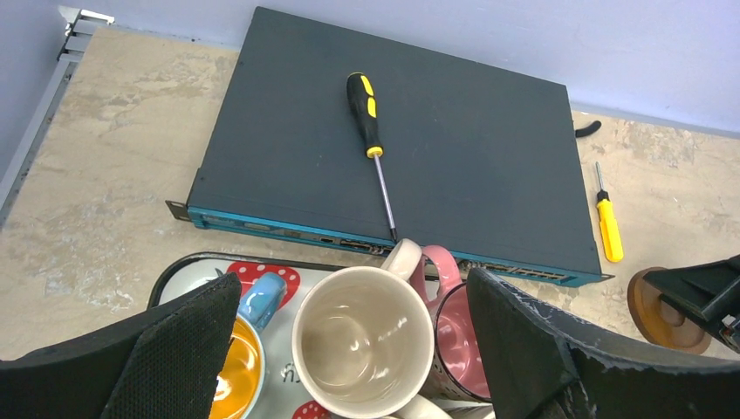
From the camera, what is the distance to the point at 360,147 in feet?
1.352

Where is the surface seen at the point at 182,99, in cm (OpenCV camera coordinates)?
(-22.7, -13.4, 43.9)

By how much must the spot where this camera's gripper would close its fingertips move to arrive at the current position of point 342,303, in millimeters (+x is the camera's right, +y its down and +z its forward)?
(-20, 50, 165)

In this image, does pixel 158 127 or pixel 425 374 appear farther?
pixel 158 127

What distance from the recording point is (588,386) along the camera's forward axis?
0.068 meters

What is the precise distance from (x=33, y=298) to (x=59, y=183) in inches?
4.51

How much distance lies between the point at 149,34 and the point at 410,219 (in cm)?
40.8

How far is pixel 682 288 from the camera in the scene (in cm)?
40.5

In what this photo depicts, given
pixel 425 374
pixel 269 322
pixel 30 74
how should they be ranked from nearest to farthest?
pixel 425 374
pixel 269 322
pixel 30 74

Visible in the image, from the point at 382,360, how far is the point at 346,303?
55 millimetres

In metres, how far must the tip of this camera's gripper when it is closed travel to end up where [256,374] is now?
0.137

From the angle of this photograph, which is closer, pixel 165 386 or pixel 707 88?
pixel 165 386

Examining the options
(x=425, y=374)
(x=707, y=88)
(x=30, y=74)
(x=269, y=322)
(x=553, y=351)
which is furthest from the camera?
(x=707, y=88)

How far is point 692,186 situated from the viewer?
57.8cm

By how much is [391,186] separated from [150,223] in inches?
9.68

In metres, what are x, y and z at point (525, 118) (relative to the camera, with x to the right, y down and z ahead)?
(0.197, -0.125, 0.491)

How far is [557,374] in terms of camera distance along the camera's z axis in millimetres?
79

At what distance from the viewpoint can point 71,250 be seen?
345mm

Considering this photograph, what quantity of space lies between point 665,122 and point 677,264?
0.279 m

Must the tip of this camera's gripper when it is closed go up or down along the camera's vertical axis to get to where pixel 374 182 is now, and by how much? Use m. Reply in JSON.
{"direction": "up", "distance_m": 0.057}

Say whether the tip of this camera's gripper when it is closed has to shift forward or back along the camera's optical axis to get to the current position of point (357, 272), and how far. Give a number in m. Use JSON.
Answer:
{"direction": "forward", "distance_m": 0.104}

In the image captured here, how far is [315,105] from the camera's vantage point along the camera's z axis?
1.382ft

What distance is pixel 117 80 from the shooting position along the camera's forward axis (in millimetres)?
430

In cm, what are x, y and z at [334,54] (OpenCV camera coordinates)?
(-5.0, -19.5, 46.0)

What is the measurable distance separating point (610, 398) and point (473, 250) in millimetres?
337

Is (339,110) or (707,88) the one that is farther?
(707,88)

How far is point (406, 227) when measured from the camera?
38.5cm
